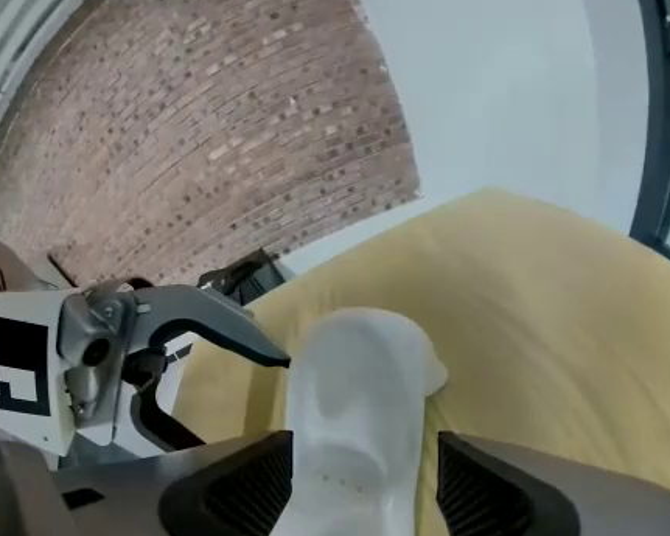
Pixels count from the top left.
Give the depth of the spot at x=355, y=252 relative to the camera. 363mm
quick q: the spot at x=401, y=167 farther from cam than the spot at x=257, y=393? yes
What's the depth of the spot at x=174, y=145 in this frame? 1215mm
What's the camera's distance to the spot at x=215, y=207? 1427mm
dist the spot at x=257, y=393 to the spot at x=215, y=207? 1474mm
Is the spot at x=535, y=218 less than 600mm out from the lens? yes
